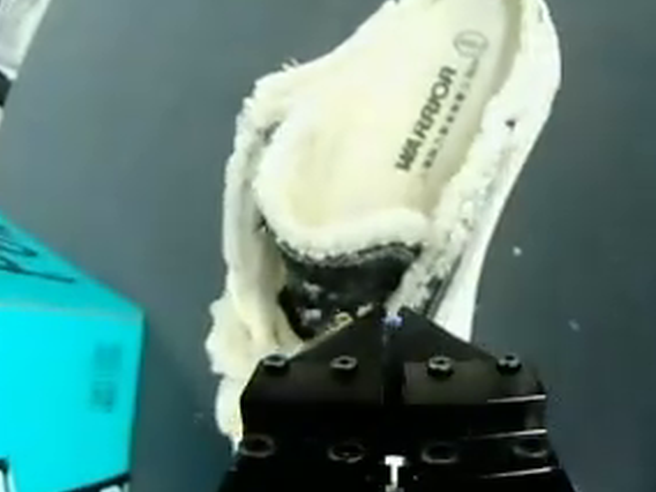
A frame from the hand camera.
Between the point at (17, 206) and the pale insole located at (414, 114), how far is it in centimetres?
~44.7 cm
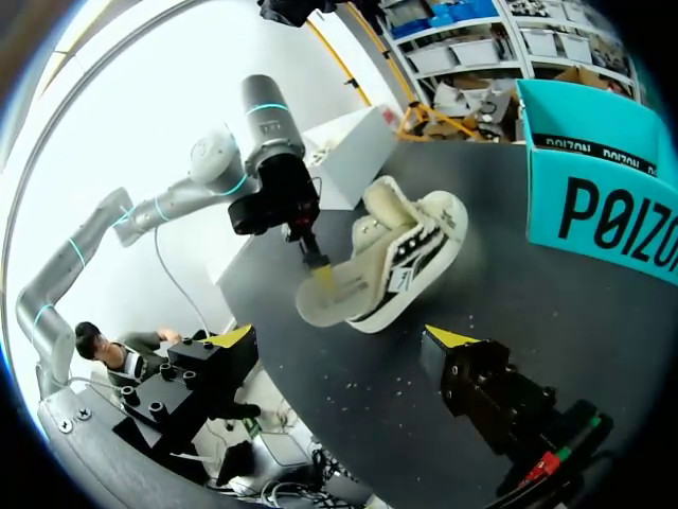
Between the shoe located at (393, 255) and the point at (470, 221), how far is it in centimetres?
~17.5 cm
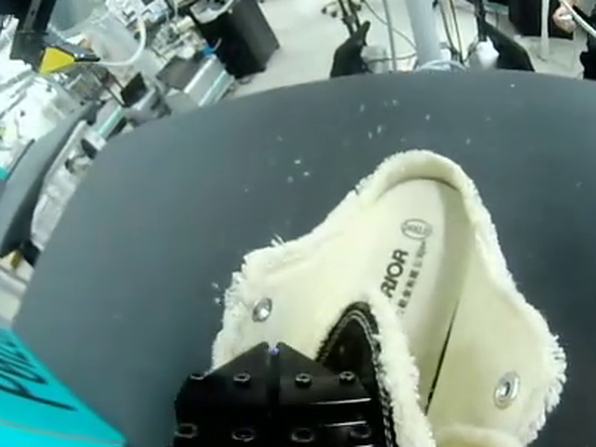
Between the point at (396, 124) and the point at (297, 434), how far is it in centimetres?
~24.4 cm
